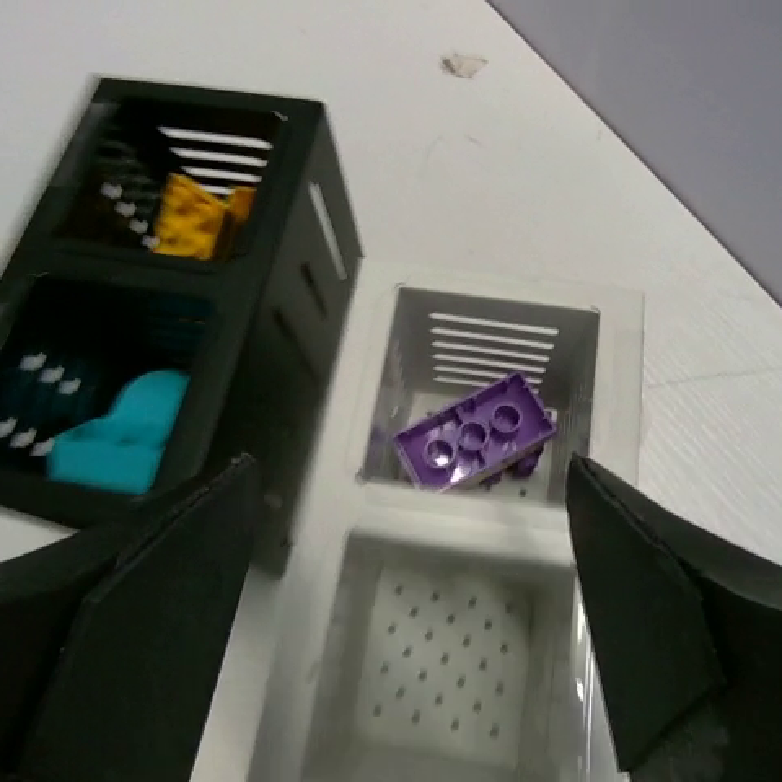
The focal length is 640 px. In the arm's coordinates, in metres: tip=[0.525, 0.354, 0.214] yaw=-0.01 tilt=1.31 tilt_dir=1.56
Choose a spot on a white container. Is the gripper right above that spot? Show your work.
White container: pixel (616, 351)
Where the gripper would land: (420, 529)
Offset right in the image ~ 0.068 m
Offset up in the image ~ 0.063 m
Image right, in the arm's axes = (cos(yaw), sin(yaw)) = (cos(-0.01), sin(-0.01)) = (1.000, -0.010)
Image up, in the arm's axes = (-sin(yaw), cos(yaw)) = (0.010, 1.000)
Move = offset right * image right + offset up * image up = 0.068 * (1.000, -0.010) + 0.063 * (0.010, 1.000) = (0.069, 0.062) m
Goal = tip + move = (0.525, 0.354) + (0.069, 0.062) = (0.594, 0.416) m
Distance to move = sqrt(0.069**2 + 0.062**2) = 0.093 m
Lined up (within 0.02 m)? 0.093 >= 0.02, so no
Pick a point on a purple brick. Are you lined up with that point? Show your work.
Purple brick: pixel (473, 432)
Where the gripper would land: (420, 529)
Offset right in the image ~ 0.019 m
Offset up in the image ~ 0.053 m
Image right, in the arm's axes = (cos(yaw), sin(yaw)) = (cos(-0.01), sin(-0.01)) = (1.000, -0.010)
Image up, in the arm's axes = (-sin(yaw), cos(yaw)) = (0.010, 1.000)
Move = offset right * image right + offset up * image up = 0.019 * (1.000, -0.010) + 0.053 * (0.010, 1.000) = (0.020, 0.053) m
Goal = tip + move = (0.525, 0.354) + (0.020, 0.053) = (0.545, 0.407) m
Distance to move = sqrt(0.020**2 + 0.053**2) = 0.057 m
Lined up (within 0.02 m)? 0.057 >= 0.02, so no
